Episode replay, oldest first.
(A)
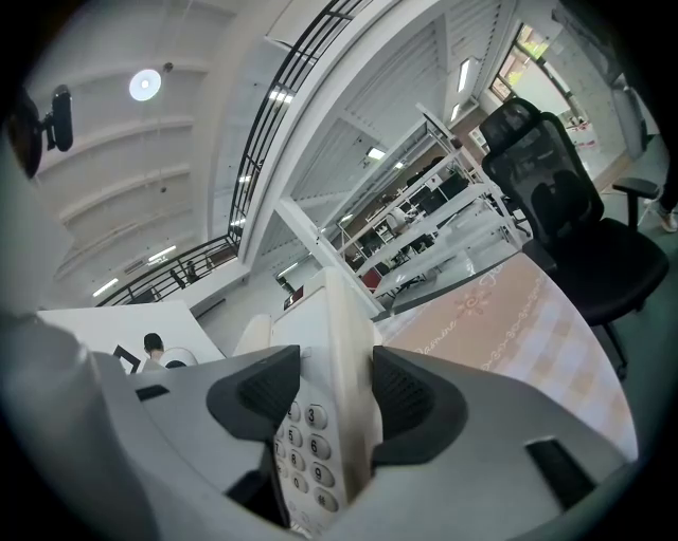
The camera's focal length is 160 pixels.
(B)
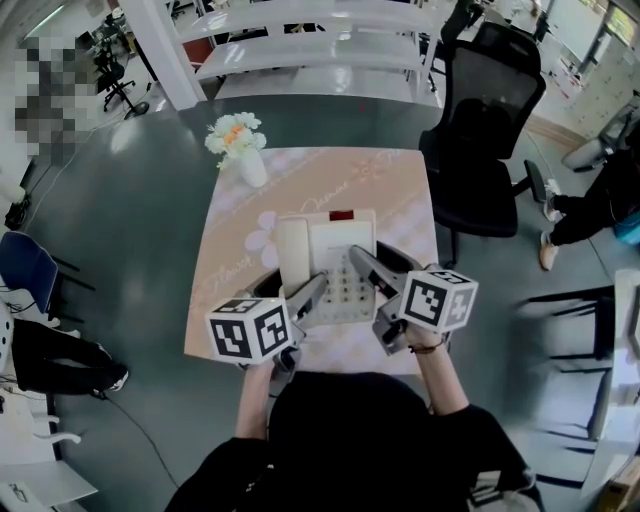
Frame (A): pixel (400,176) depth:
15.4 ft
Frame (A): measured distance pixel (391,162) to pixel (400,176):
12.8 ft
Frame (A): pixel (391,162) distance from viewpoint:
5.3 ft
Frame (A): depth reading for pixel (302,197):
10.5 ft
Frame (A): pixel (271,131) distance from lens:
6.4 ft
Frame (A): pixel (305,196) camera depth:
10.7 ft
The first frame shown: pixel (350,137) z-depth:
7.6 ft
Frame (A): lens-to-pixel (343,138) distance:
7.4 ft
